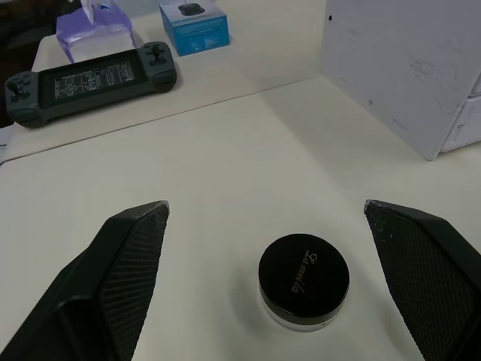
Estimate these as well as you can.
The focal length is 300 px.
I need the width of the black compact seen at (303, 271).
Roughly 4.8 cm
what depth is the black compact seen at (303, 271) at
Roughly 16.6 cm
